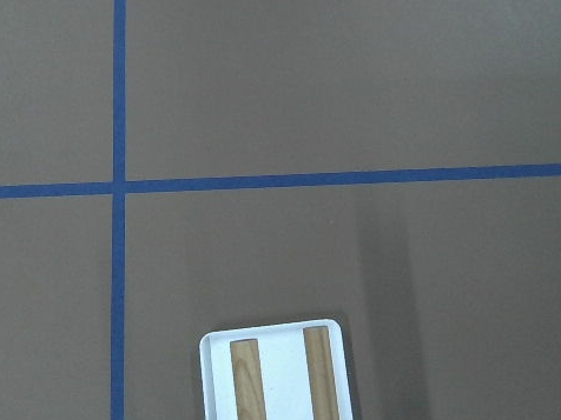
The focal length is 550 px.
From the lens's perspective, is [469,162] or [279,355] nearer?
[279,355]

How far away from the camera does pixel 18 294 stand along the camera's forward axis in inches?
16.24

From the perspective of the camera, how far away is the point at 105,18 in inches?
17.82

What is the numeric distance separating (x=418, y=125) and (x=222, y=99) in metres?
0.161

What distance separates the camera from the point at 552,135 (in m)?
0.451

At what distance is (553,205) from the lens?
17.38 inches

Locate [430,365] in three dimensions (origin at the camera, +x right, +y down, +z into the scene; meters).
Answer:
(0.112, 0.116, 0.417)

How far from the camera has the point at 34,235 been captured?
0.420 m

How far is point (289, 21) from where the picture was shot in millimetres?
458

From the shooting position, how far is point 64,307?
0.412m

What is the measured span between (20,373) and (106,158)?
174 mm

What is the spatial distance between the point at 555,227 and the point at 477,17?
0.611 ft

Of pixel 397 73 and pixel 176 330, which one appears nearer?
pixel 176 330

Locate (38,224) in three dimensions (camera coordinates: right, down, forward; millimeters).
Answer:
(-189, 11, 422)

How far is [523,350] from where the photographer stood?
422 millimetres

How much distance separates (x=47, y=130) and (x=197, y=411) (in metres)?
0.249

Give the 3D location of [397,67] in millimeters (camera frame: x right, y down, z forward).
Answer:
(97, -118, 455)

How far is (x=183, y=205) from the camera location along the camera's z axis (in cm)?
42.9

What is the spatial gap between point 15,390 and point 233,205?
8.33 inches

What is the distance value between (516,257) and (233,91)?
259 mm
